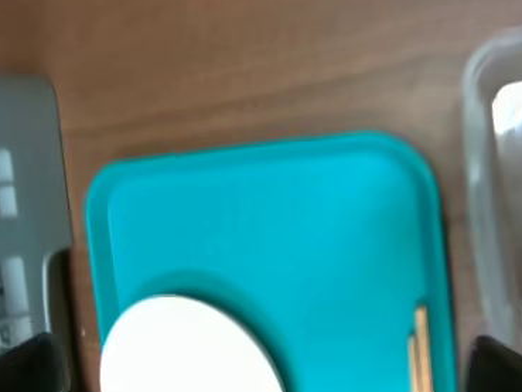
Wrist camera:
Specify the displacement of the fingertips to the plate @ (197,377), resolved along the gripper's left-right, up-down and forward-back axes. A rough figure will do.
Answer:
Left 56 mm, down 235 mm, forward 216 mm
